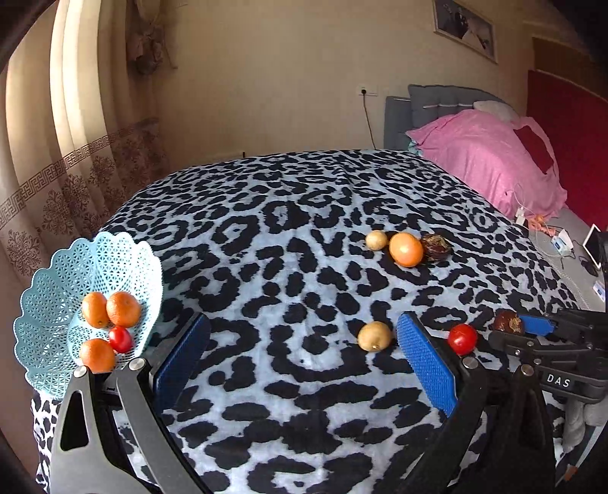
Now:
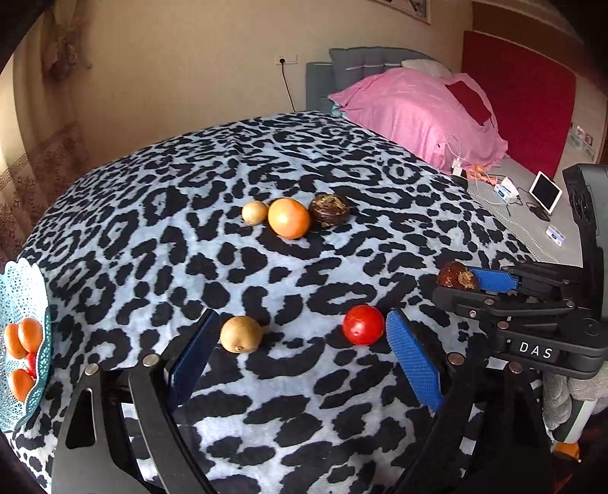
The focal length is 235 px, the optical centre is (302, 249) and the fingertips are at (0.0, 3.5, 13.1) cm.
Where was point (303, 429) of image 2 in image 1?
[416, 414]
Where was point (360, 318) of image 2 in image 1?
[464, 333]
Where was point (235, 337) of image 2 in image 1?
[375, 337]
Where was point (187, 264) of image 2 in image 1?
[318, 274]
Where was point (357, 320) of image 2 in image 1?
[462, 334]
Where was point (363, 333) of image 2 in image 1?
[464, 344]
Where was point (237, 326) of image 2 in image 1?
[377, 329]
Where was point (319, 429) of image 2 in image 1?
[427, 413]
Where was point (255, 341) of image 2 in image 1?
[387, 343]
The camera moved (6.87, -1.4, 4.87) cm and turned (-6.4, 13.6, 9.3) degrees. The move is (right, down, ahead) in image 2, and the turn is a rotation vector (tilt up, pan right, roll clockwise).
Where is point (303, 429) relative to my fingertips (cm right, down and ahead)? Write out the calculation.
Match in image 1: (416, 414)
Lens distortion: significant, but it mostly cancels in the depth
Without the rotation = (416, 414) rotated by (6.4, -13.6, -9.3) degrees = (368, 353)
Shift in y = 353 - 429 = -76 px
Pixels from centre = 353 - 249 = 104 px
Depth = (focal length * move down - pixels from centre * move ahead) / shift = (235 * (-1.4) - 104 * 4.87) / (-76) = (-329 - 506.48) / (-76) = -835.48 / (-76) = 11.0 cm
Right of the camera: about 0.1 cm
Down from the camera: about 10.8 cm
Offset = (right, down, depth) - fingertips = (0.1, 10.8, 11.0) - (0.0, 3.5, 13.1) = (0.1, 7.3, -2.1) cm
Between the fingers? no
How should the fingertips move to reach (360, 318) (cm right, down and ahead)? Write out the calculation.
Match in image 1: (464, 333)
Lens distortion: too large to triangulate
Depth by eye: about 15.0 cm
Right of the camera: about 3.9 cm
Down from the camera: about 4.7 cm
Offset = (right, down, depth) - fingertips = (3.9, 4.7, 15.0) - (0.0, 3.5, 13.1) = (3.9, 1.2, 1.9) cm
Between the fingers? no
